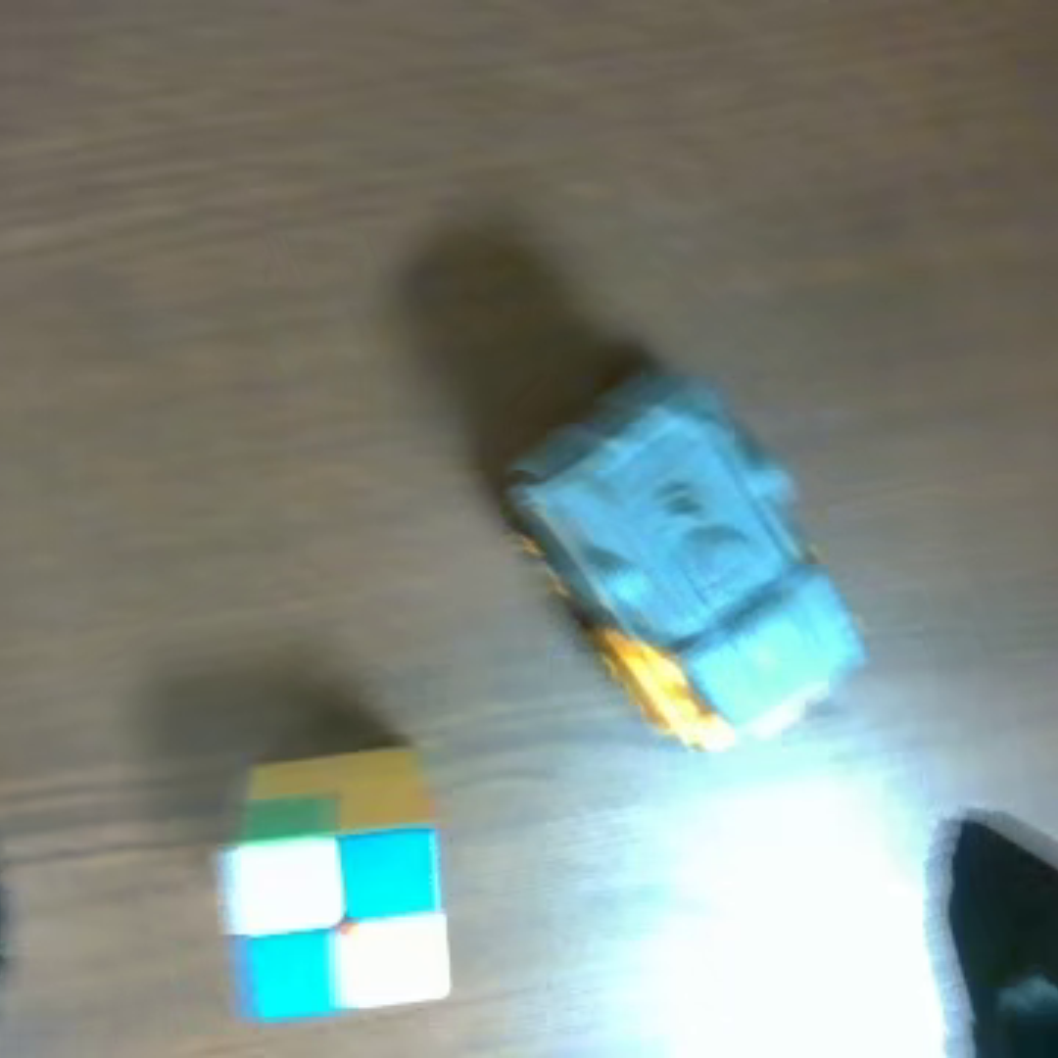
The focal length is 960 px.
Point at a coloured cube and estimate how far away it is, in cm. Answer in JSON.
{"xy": [330, 862], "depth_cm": 23.7}
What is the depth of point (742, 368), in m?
0.28
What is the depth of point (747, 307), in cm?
27.5
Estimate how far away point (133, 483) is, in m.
0.27
